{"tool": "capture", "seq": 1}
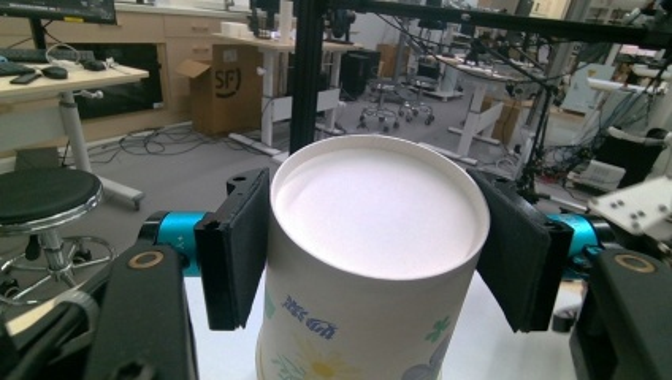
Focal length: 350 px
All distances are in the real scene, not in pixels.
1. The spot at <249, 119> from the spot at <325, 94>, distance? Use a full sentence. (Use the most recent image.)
The straight-line distance between the spot at <249, 119> and the spot at <325, 94> is 0.63 m.
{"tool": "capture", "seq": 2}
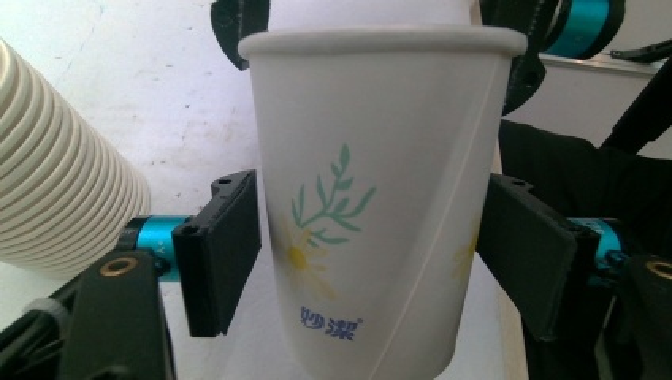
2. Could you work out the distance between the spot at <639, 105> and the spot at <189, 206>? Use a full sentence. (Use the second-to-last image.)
A string stretched from the spot at <639, 105> to the spot at <189, 206> would measure 3.14 m.
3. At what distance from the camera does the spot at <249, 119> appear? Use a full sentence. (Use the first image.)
The camera is separated from the spot at <249, 119> by 2.71 m.
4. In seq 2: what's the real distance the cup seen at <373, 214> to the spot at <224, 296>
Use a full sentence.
Going straight from the cup seen at <373, 214> to the spot at <224, 296> covers 0.04 m.
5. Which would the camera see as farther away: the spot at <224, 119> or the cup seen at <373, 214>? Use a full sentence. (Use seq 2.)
In terms of distance to the camera, between the spot at <224, 119> and the cup seen at <373, 214> the larger belongs to the spot at <224, 119>.
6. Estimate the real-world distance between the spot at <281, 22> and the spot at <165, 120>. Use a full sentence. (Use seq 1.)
The 3D distance between the spot at <281, 22> and the spot at <165, 120> comes to 1.18 m.
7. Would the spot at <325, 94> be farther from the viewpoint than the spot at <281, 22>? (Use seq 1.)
Yep
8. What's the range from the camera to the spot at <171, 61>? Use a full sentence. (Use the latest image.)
By my estimate, the spot at <171, 61> is 0.26 m from the camera.
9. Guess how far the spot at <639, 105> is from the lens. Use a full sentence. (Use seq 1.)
Relative to the camera, the spot at <639, 105> sits at a depth of 2.50 m.
